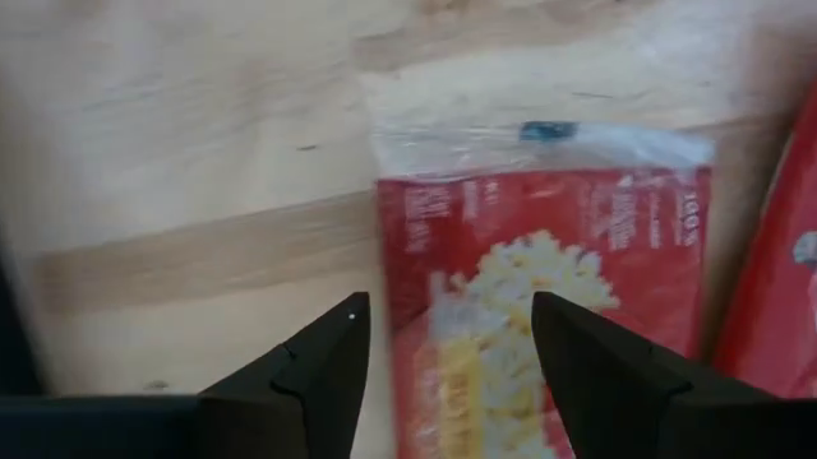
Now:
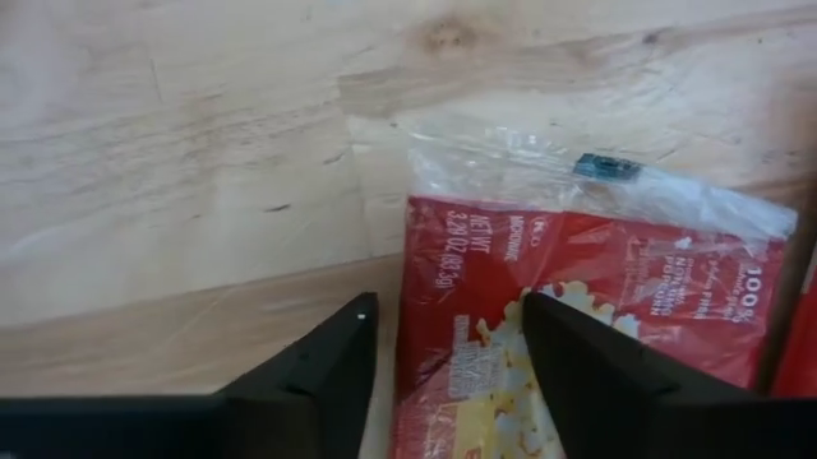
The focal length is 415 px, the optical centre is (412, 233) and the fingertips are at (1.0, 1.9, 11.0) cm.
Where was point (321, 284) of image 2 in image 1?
[347, 209]
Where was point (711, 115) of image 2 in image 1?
[680, 62]
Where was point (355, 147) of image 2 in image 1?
[367, 98]
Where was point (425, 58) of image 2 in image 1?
[425, 21]
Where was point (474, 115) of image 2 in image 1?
[465, 68]
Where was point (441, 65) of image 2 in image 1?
[438, 27]
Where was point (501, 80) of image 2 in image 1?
[489, 38]
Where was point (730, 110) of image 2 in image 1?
[699, 57]
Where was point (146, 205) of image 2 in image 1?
[206, 146]
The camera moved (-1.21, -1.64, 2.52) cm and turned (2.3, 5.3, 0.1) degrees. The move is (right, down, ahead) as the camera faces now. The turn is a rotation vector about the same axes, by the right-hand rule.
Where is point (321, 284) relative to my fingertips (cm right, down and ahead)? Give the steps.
In image 1: (347, 209)
Lens distortion: small
Corrected for the turn = (347, 209) rotated by (-2.3, -5.3, -0.1) degrees = (307, 226)
Parallax in y = 226 - 284 = -58 px
Pixels from centre = 226 - 233 = -7 px
Depth = (focal length · move down - pixels from centre · move ahead) / parallax = (415 · (-1.64) - (-7) · 2.52) / (-58) = (-680.6 - (-17.64)) / (-58) = -662.96 / (-58) = 11.4 cm
Right of the camera = (x - centre x) · depth / focal length = (321 - 412) · 11.4 / 415 = -2.5 cm
Down from the camera = (y - centre y) · depth / focal length = (284 - 233) · 11.4 / 415 = 1.4 cm
From the fingertips = (right, down, depth) - fingertips = (-2.5, 1.4, 11.4) - (1.0, 1.9, 11.0) = (-3.5, -0.5, 0.4) cm
Between the fingers? maybe
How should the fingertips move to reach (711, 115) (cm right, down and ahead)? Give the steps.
In image 1: (680, 62)
Lens distortion: small
Corrected for the turn = (680, 62) rotated by (-2.3, -5.3, -0.1) degrees = (625, 89)
Parallax in x = 625 - 711 = -86 px
Pixels from centre = 625 - 412 = 213 px
Depth = (focal length · move right - pixels from centre · move ahead) / parallax = (415 · (-1.21) - 213 · 2.52) / (-86) = (-502.15 - 536.76) / (-86) = -1038.91 / (-86) = 12.1 cm
Right of the camera ≈ 8.9 cm
Down from the camera ≈ -3.5 cm
From the fingertips = (right, down, depth) - fingertips = (8.9, -3.5, 12.1) - (1.0, 1.9, 11.0) = (7.9, -5.4, 1.1) cm
Between the fingers? no
